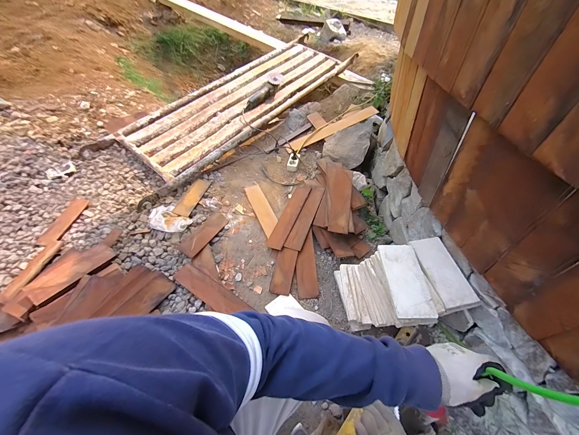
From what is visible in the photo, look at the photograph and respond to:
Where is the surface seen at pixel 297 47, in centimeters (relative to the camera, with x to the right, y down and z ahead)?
(6.0, -133.3, 191.1)

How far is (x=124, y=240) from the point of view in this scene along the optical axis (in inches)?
38.93

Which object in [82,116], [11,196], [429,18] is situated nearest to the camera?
[429,18]

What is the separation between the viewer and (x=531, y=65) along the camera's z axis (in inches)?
14.80

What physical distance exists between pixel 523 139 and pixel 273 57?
6.110ft

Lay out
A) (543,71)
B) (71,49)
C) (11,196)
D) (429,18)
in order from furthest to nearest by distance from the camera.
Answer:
(71,49) > (11,196) > (429,18) > (543,71)

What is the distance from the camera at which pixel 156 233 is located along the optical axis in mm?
1024

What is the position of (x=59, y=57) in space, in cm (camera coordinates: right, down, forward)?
(-158.4, -110.2, 167.8)

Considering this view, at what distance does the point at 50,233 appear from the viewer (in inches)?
39.10

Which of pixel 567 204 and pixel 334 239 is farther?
pixel 334 239

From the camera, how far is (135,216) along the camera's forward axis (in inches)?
42.10

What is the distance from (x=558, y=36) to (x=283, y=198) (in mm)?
957

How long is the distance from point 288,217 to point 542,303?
2.543 feet

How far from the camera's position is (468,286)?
2.134 ft

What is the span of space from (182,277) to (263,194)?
521 millimetres

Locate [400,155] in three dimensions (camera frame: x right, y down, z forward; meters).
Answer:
(0.434, -0.243, 0.949)

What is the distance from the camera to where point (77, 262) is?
834 millimetres

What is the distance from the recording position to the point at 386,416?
0.500m

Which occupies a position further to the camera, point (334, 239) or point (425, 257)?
point (334, 239)

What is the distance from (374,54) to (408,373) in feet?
8.407

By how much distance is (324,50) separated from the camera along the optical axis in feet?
7.738

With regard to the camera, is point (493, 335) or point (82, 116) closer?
point (493, 335)

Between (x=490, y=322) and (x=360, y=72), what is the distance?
6.873 ft
